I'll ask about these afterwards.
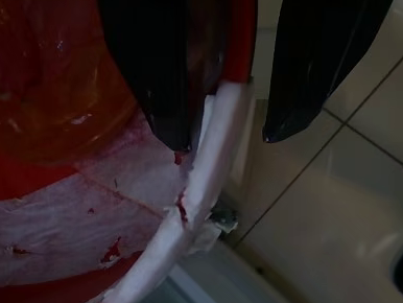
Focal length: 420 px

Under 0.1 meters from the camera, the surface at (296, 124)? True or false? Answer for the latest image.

True

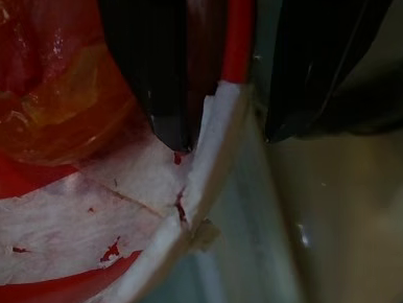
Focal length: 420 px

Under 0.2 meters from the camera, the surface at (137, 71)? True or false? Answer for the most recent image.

True

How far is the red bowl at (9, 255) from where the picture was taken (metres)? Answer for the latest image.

Along the camera's viewing axis, the red bowl at (9, 255) is 0.135 meters out.

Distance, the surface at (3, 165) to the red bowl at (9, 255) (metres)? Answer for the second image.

Measured point to point, the surface at (3, 165) and the red bowl at (9, 255) are 0.031 meters apart.

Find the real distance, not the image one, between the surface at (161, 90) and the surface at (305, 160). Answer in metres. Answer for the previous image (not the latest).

Taking depth into account, the surface at (161, 90) and the surface at (305, 160) are 0.608 meters apart.

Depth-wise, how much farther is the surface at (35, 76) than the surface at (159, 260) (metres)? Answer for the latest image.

Along the optical axis, the surface at (35, 76) is offset behind the surface at (159, 260) by 0.028 meters.

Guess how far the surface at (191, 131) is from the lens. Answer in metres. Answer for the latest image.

The depth of the surface at (191, 131) is 0.087 meters.

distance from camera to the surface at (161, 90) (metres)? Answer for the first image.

The distance between the lens and the surface at (161, 90) is 0.075 meters.

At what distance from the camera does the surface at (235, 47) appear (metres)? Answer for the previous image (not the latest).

The range from the camera to the surface at (235, 47) is 0.078 meters.

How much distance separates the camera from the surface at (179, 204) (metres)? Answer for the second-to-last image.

The z-distance from the camera to the surface at (179, 204) is 0.078 meters.

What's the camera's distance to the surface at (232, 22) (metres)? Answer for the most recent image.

The z-distance from the camera to the surface at (232, 22) is 0.078 meters.

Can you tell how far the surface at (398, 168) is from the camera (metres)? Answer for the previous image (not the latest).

From the lens, the surface at (398, 168) is about 0.610 meters away.

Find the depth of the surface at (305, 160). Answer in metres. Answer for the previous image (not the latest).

The distance between the camera and the surface at (305, 160) comes out to 0.659 meters.

